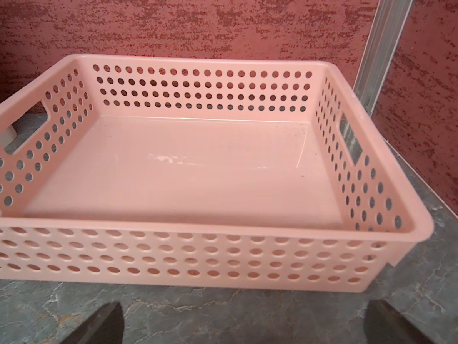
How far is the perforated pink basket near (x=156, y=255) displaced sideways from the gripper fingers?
5.7 centimeters to the left.
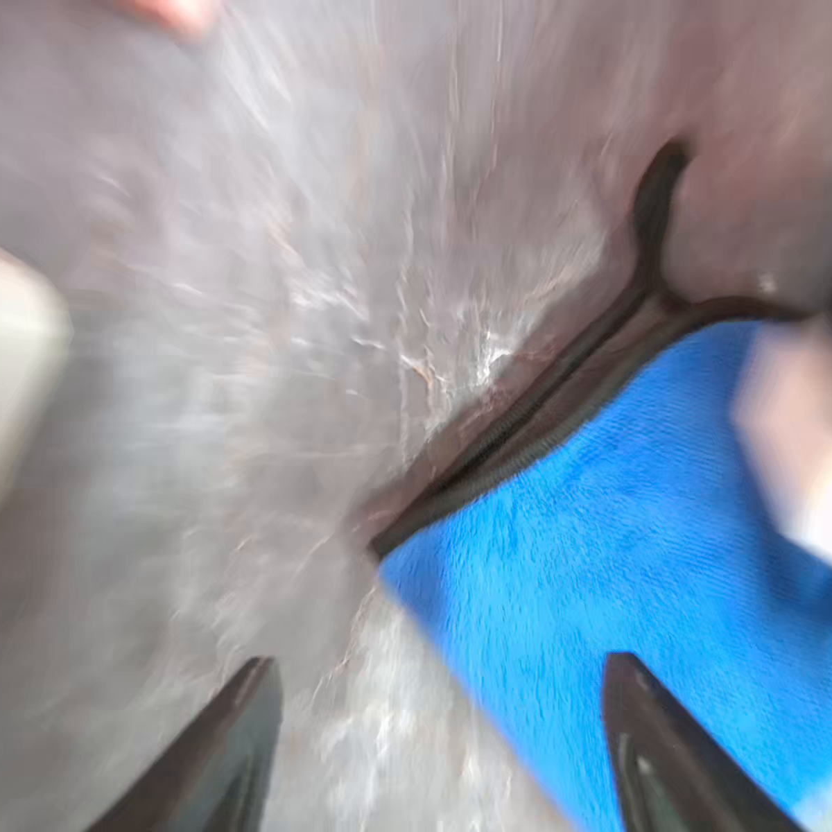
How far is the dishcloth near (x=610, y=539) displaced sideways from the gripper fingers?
6.0 centimeters to the right.
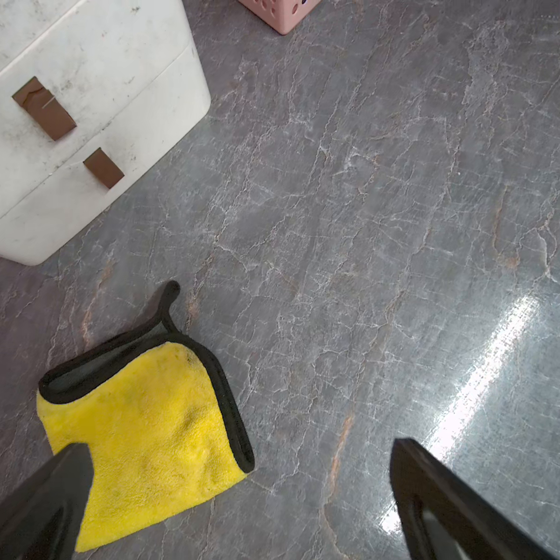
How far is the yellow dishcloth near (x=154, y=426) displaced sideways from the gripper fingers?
7.5 centimeters to the left.
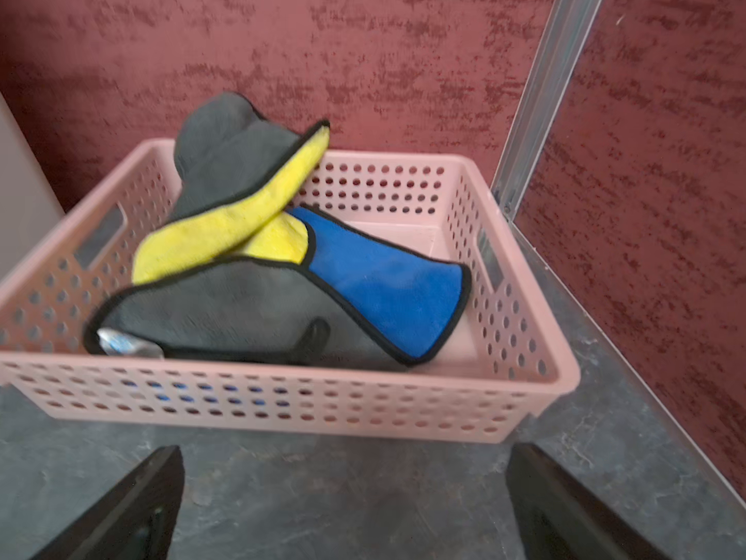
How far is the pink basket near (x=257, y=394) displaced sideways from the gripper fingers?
4.9 centimeters to the left.
